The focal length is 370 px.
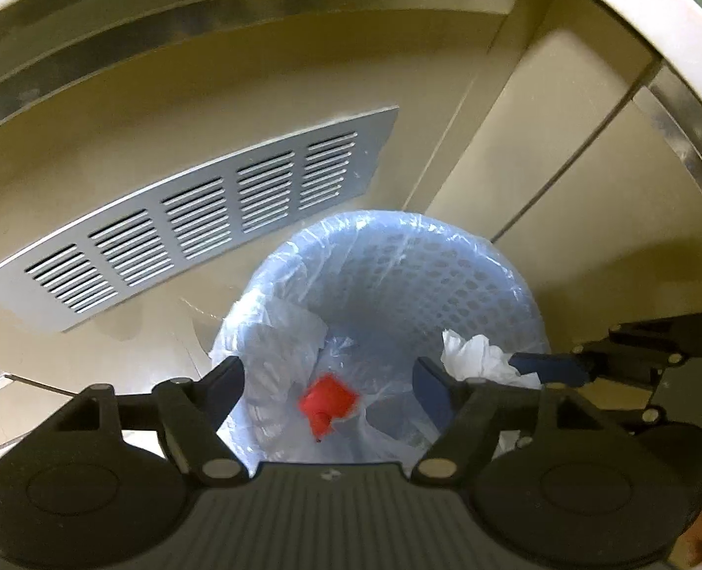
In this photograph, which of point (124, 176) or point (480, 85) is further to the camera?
point (480, 85)

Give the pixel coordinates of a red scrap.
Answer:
(328, 401)

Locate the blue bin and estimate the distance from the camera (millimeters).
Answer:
[438, 278], 305 millimeters

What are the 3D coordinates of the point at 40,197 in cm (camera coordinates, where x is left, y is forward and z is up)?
(11.9, 10.1, 3.3)

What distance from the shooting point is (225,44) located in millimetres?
98

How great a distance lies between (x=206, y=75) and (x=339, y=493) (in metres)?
0.129

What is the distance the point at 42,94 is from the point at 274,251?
183 mm

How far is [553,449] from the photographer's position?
0.201 feet

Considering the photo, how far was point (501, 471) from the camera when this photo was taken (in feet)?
0.188

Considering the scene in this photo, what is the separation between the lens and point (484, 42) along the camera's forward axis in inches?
6.33

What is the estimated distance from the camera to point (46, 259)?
12.8 centimetres

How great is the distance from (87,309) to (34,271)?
0.190ft

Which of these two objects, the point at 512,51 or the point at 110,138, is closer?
the point at 110,138

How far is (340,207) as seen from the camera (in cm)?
25.2

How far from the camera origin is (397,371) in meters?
0.403

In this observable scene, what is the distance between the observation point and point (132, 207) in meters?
0.141

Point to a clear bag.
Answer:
(261, 327)

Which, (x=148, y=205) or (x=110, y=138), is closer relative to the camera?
(x=110, y=138)

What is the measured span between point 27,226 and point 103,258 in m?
0.051

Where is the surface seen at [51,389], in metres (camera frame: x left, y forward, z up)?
(0.265, 0.237, -0.097)
